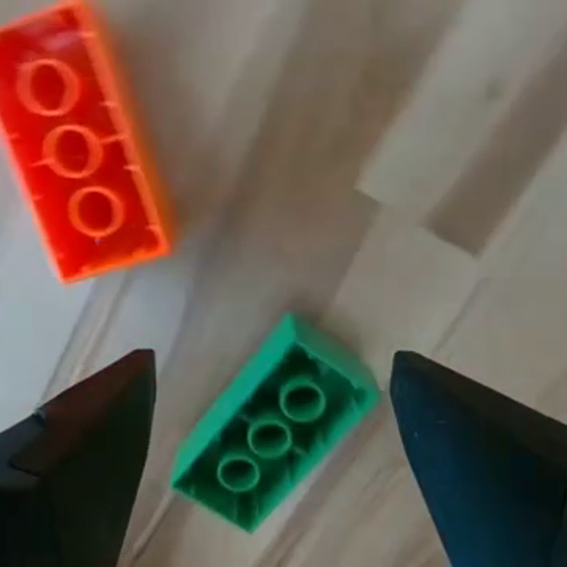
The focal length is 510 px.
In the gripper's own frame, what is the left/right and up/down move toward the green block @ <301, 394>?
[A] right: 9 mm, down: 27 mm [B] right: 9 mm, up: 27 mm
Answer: A
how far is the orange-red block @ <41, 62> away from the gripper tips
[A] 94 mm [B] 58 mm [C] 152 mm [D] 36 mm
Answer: A
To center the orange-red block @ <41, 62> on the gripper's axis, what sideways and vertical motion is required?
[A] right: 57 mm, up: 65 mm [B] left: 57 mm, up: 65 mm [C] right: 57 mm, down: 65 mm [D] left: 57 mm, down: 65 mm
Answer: B
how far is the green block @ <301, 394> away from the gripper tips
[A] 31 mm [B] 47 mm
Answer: B
